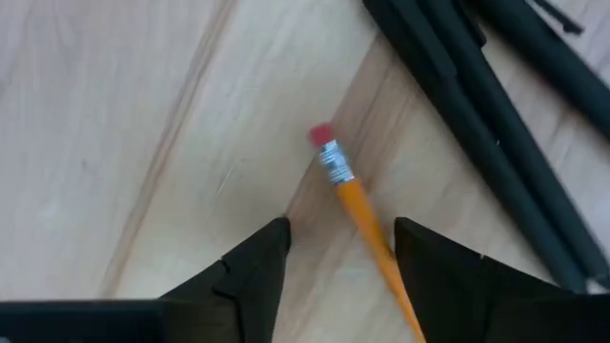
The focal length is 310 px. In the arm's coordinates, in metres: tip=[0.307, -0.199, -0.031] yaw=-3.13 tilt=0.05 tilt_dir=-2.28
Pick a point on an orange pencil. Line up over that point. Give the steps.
Orange pencil: at (367, 224)
Going straight down, the gripper lands at: (336, 228)
Error right in the image ≈ 0.004 m
Error up in the image ≈ 0.017 m
Image right, in the arm's axes = (cos(yaw), sin(yaw)) = (cos(-3.13), sin(-3.13)) = (-1.000, -0.012)
Image up, in the arm's axes = (-sin(yaw), cos(yaw)) = (0.012, -1.000)
Move = error right × image right + error up × image up = 0.004 × (-1.000, -0.012) + 0.017 × (0.012, -1.000) = (-0.004, -0.017) m
Goal = tip + move = (0.307, -0.199) + (-0.004, -0.017) = (0.303, -0.216) m
Length of the move = √((-0.004)² + (-0.017)²) = 0.017 m
Lined up already (within 0.02 m)? 0.017 < 0.02, so yes
